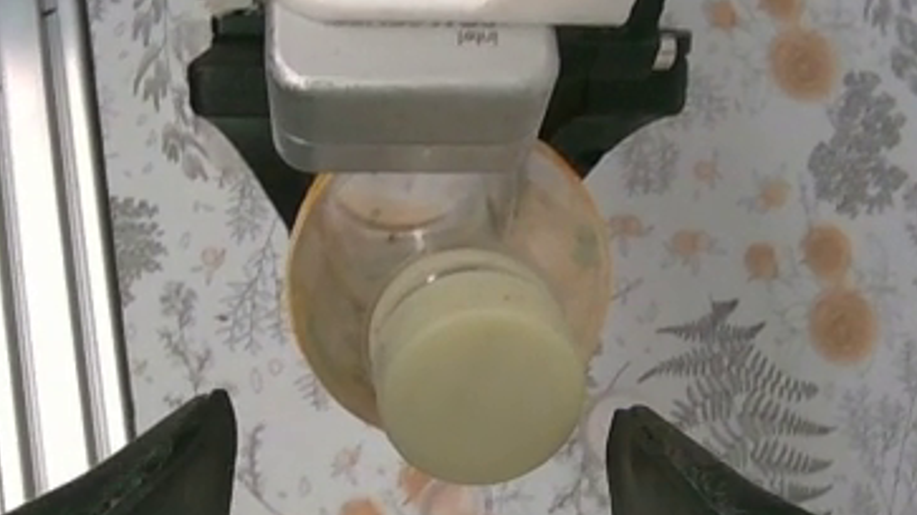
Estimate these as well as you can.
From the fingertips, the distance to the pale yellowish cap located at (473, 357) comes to 0.7 inches.
